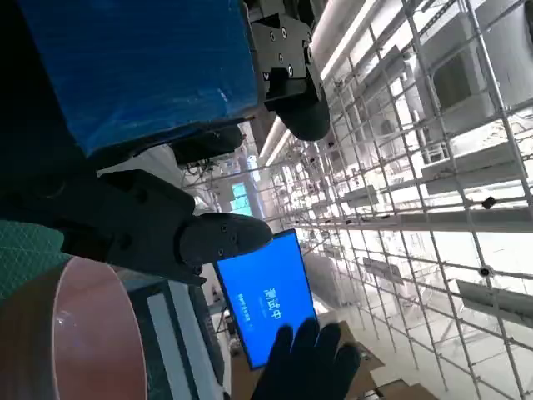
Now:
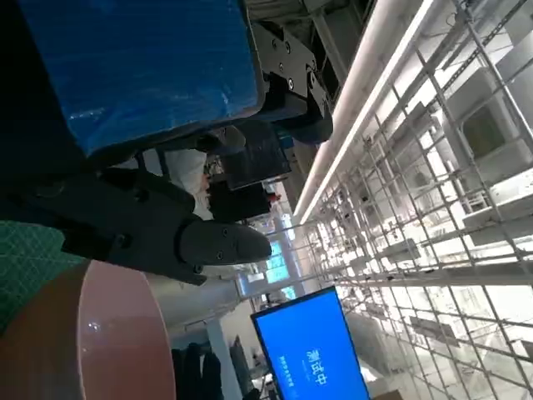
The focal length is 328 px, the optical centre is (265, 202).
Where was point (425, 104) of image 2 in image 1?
[399, 48]
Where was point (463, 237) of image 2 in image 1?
[419, 185]
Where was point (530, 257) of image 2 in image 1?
[476, 206]
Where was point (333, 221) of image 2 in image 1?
[298, 164]
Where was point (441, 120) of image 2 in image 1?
[414, 67]
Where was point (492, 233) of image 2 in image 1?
[446, 183]
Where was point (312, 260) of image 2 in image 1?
[276, 202]
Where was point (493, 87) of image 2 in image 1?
[468, 36]
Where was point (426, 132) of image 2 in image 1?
[397, 79]
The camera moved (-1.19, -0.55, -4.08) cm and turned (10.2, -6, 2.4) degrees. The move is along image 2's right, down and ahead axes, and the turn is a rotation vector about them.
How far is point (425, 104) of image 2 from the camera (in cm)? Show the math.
In image 1: (399, 48)
Lens distortion: small
Corrected for the turn = (399, 48) rotated by (-10.2, 6, -2.4) degrees = (425, 103)
Parallax in y = 103 - 104 = -1 px, too small to triangulate
Depth by eye ≈ 371.1 cm
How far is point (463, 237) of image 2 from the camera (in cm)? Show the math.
In image 1: (419, 185)
Lens distortion: small
Corrected for the turn = (419, 185) rotated by (-10.2, 6, -2.4) degrees = (465, 237)
Parallax in x = 465 - 463 = 2 px, too small to triangulate
Depth by eye ≈ 366.8 cm
